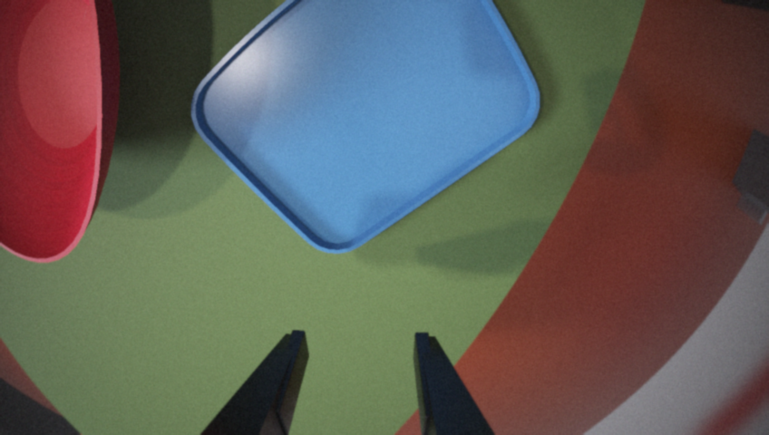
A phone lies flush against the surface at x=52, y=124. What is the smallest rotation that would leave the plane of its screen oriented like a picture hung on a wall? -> 90 deg.
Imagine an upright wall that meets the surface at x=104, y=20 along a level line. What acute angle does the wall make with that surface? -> 15 deg.
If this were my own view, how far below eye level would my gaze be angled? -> 59 deg.
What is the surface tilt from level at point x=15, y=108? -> 41 deg.
